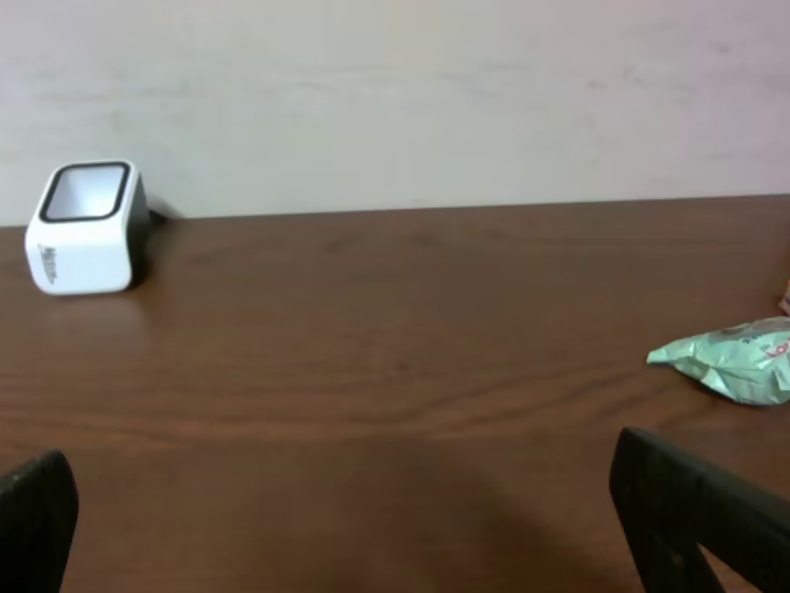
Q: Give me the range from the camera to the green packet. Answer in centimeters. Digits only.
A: 30.8
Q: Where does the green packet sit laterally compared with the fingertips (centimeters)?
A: 25.7 to the right
